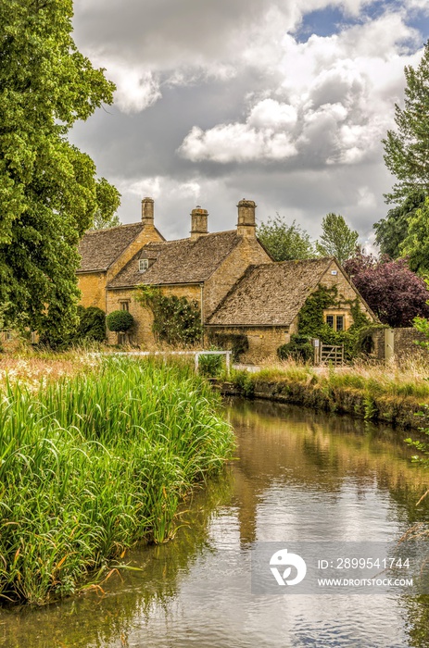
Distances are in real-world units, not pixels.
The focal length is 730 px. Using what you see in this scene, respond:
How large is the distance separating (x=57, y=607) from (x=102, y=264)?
146 feet

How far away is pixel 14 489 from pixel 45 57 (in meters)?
19.3

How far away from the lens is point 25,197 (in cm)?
2369

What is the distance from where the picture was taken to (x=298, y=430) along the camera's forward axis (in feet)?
65.1

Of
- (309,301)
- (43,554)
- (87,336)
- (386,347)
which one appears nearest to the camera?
(43,554)

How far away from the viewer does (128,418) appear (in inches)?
466

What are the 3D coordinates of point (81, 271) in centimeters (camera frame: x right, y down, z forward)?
(-935, -367, 5116)

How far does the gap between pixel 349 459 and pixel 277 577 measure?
756 cm

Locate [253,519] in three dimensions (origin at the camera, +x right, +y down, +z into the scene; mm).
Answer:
(573, 2884, 10742)

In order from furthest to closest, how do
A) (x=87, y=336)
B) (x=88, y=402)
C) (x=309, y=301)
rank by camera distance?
1. (x=87, y=336)
2. (x=309, y=301)
3. (x=88, y=402)

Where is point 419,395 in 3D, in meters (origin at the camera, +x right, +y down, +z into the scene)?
(5.71, 2.00, 20.34)

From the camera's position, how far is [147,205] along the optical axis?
171ft

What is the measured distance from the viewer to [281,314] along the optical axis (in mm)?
38688

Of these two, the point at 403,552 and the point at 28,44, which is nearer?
the point at 403,552

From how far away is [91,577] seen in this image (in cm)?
829

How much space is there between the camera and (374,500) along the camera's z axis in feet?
39.4

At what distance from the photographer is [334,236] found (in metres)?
79.6

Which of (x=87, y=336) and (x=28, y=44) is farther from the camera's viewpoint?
(x=87, y=336)

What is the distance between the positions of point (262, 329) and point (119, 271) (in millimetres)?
15117

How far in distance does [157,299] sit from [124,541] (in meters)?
36.9

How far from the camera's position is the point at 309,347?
37250 millimetres

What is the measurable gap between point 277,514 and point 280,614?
3.40m

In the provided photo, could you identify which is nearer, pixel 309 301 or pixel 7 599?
pixel 7 599
